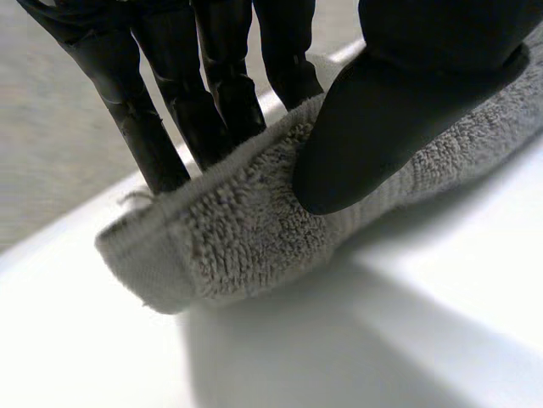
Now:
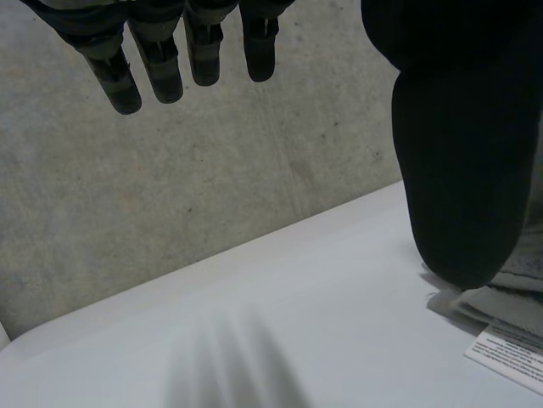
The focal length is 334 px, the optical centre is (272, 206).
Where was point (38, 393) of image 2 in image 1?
out of view
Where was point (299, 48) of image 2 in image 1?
out of view
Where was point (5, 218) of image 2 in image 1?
out of view
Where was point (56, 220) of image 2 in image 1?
out of view
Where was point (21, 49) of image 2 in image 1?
out of view
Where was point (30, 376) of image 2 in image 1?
out of view
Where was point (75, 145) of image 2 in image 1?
out of view
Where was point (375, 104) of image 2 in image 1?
out of view
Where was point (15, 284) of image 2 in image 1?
out of view
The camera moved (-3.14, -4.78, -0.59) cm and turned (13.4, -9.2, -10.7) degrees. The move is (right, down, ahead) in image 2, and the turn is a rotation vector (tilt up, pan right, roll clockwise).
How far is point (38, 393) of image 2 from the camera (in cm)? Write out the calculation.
Match in image 1: out of view, so can't triangulate
Estimated depth ≈ 34.6 cm
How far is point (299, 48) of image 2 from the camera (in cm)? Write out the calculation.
Match in image 1: out of view, so can't triangulate
Estimated depth ≈ 66.6 cm
